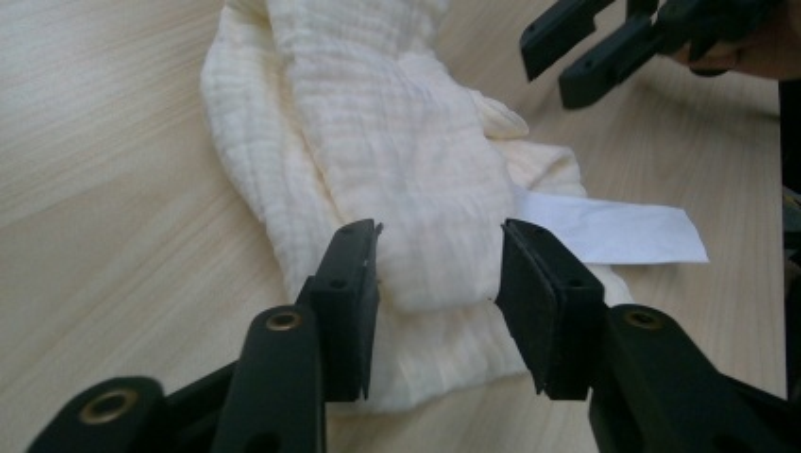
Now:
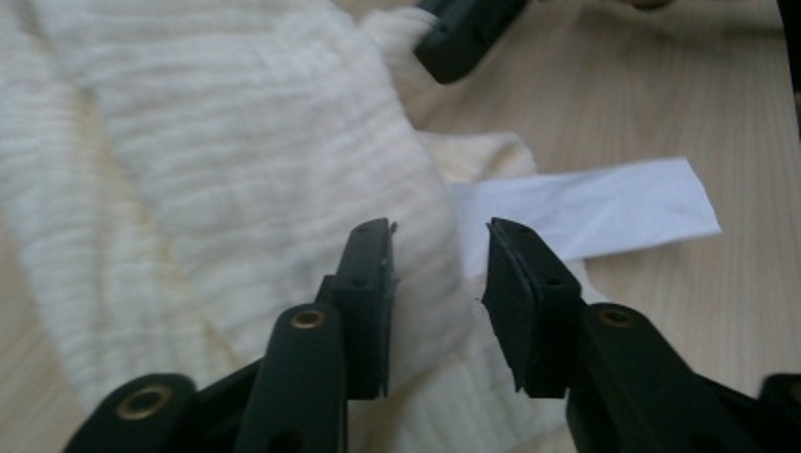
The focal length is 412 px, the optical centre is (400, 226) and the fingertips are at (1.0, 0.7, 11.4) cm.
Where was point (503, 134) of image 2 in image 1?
[562, 148]
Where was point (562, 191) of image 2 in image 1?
[591, 212]
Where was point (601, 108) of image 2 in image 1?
[629, 153]
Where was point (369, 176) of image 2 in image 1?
[460, 162]
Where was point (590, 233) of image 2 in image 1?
[609, 246]
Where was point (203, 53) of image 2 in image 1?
[362, 53]
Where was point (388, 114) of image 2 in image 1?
[473, 130]
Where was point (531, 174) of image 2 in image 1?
[575, 187]
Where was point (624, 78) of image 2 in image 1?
[649, 132]
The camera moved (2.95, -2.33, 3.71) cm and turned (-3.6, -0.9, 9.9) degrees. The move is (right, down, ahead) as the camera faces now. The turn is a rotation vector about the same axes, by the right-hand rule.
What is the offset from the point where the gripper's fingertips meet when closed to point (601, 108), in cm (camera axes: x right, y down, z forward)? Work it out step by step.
Match in image 1: (629, 153)
Lens distortion: small
Corrected for the turn = (629, 153) rotated by (3.6, 0.9, -9.9) degrees = (623, 85)
Shift in y = 85 - 108 = -23 px
Pixels from centre = 85 - 226 = -141 px
Depth = (focal length * move down - pixels from centre * move ahead) / shift = (412 * (-2.33) - (-141) * 3.71) / (-23) = (-959.96 - (-523.11)) / (-23) = -436.85 / (-23) = 19.0 cm
Right of the camera = (x - centre x) * depth / focal length = (601 - 400) * 19.0 / 412 = 9.3 cm
Down from the camera = (y - centre y) * depth / focal length = (108 - 226) * 19.0 / 412 = -5.4 cm
From the fingertips = (right, down, depth) - fingertips = (9.3, -5.4, 19.0) - (1.0, 0.7, 11.4) = (8.3, -6.1, 7.6) cm
Between the fingers? no
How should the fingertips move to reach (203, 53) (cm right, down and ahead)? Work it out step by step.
Match in image 1: (362, 53)
Lens distortion: small
Corrected for the turn = (362, 53) rotated by (3.6, 0.9, -9.9) degrees = (335, 31)
Shift in x = 335 - 203 = 132 px
Pixels from centre = 335 - 400 = -65 px
Depth = (focal length * move right - pixels from centre * move ahead) / shift = (412 * 2.95 - (-65) * 3.71) / 132 = (1215.4 - (-241.15)) / 132 = 1456.55 / 132 = 11.0 cm
Right of the camera = (x - centre x) * depth / focal length = (203 - 400) * 11.0 / 412 = -5.3 cm
Down from the camera = (y - centre y) * depth / focal length = (53 - 226) * 11.0 / 412 = -4.6 cm
From the fingertips = (right, down, depth) - fingertips = (-5.3, -4.6, 11.0) - (1.0, 0.7, 11.4) = (-6.3, -5.3, -0.4) cm
Between the fingers? no
